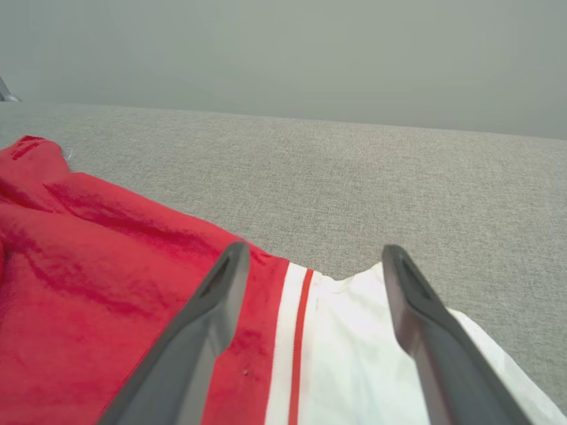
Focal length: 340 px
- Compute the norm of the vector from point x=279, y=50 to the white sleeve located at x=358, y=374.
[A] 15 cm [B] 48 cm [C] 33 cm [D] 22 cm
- B
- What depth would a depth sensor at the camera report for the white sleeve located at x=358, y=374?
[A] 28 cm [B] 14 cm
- B
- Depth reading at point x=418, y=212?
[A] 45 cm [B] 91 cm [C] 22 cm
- C
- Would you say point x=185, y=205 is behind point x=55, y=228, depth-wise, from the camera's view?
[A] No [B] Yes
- B
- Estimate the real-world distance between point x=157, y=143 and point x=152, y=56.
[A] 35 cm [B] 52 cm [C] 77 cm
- A
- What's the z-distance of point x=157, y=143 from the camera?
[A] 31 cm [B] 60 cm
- A
